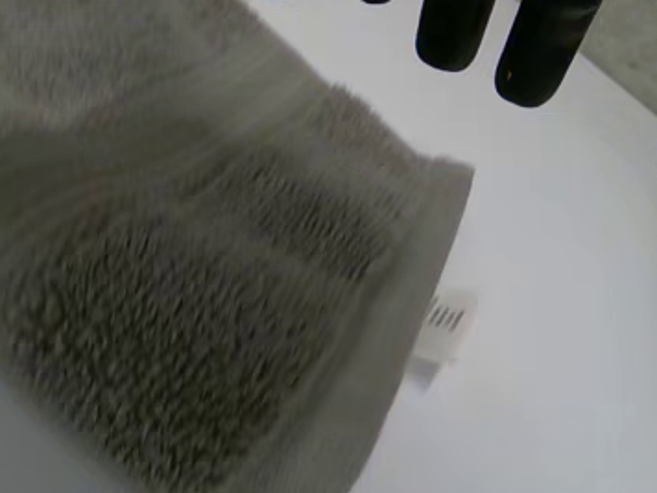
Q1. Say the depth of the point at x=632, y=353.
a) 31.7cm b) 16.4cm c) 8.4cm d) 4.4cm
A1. a

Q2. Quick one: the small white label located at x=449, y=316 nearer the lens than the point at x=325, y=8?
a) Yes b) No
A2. a

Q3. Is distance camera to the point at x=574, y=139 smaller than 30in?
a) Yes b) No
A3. a

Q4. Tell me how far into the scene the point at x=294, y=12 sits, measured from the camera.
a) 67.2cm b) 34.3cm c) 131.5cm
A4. b

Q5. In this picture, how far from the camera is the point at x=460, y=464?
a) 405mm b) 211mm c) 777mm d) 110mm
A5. b

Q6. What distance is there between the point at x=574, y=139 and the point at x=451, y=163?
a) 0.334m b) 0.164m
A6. b

